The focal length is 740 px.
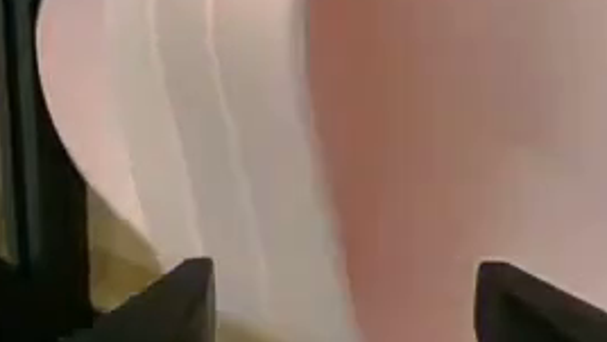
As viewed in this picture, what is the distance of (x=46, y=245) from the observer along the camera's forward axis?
27.6 cm

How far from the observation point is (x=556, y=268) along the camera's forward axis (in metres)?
0.178

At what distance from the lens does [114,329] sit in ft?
0.261

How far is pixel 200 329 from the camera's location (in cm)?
9.0

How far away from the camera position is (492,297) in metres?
0.099
